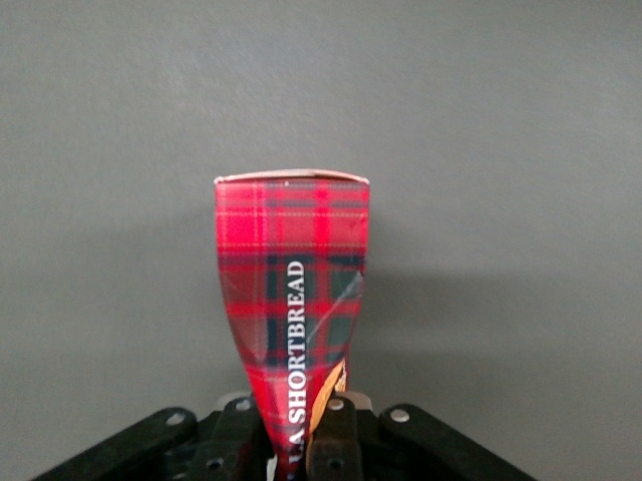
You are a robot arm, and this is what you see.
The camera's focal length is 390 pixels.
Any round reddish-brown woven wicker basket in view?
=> Nope
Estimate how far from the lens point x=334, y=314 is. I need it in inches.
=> 4.2
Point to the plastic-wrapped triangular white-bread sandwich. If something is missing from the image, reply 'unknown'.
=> unknown
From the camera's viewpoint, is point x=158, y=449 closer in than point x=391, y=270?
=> Yep
